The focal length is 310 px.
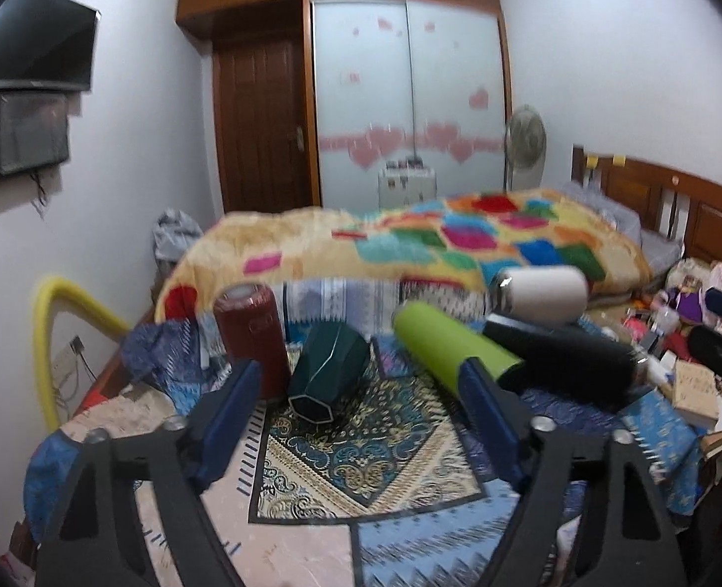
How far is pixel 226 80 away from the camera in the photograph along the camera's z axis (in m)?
2.072

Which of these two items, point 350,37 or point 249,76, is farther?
point 249,76

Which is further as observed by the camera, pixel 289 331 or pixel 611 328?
pixel 611 328

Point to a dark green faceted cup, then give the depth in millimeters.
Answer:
[328, 373], 270 millimeters

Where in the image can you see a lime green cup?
[451,353]

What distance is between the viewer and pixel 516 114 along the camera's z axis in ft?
4.793

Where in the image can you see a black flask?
(566,363)

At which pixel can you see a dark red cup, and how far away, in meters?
(252, 338), 0.256 meters

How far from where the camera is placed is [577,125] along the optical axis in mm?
1257

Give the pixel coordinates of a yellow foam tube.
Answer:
(42,333)

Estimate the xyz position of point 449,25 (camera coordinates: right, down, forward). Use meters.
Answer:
(0.672, -1.994, 1.550)

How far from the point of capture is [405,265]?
64.2 cm

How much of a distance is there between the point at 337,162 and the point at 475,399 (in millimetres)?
2165

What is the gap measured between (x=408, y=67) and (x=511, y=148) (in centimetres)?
95.5

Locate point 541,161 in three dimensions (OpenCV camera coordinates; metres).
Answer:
(1.233, -0.886, 1.674)

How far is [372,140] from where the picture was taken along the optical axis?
196.7 centimetres

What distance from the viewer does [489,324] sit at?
314 mm

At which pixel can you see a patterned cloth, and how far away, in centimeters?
(374, 462), 23.3 centimeters

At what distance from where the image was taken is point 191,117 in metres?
1.937

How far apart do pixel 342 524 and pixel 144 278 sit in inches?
67.96

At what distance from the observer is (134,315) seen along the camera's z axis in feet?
4.185

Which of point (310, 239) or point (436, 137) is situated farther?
point (436, 137)

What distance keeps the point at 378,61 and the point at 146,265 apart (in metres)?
2.020
